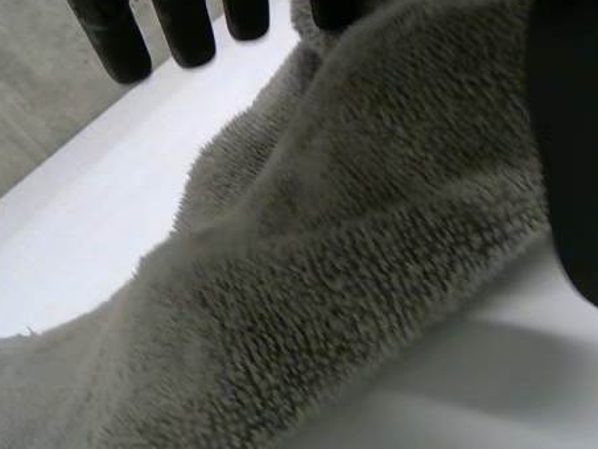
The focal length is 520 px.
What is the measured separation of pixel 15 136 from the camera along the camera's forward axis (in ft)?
1.88

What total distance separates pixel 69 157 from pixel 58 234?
17.2cm

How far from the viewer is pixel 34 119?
58.3 cm

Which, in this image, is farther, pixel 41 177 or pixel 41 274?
pixel 41 177

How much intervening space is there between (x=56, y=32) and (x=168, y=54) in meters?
0.13

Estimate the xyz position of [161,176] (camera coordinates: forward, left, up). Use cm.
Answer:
(39.1, 10.1, 3.6)

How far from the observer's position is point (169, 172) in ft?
1.28

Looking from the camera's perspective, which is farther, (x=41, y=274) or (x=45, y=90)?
(x=45, y=90)

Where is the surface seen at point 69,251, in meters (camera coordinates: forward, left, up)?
(0.374, 0.159, -0.018)

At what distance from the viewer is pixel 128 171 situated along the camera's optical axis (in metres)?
0.43

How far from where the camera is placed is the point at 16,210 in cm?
50.6

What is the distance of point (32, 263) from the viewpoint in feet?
1.28

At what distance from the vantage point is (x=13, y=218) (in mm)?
491

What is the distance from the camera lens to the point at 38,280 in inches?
14.36

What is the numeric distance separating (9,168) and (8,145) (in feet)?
0.08

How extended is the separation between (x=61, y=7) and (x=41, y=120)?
130mm
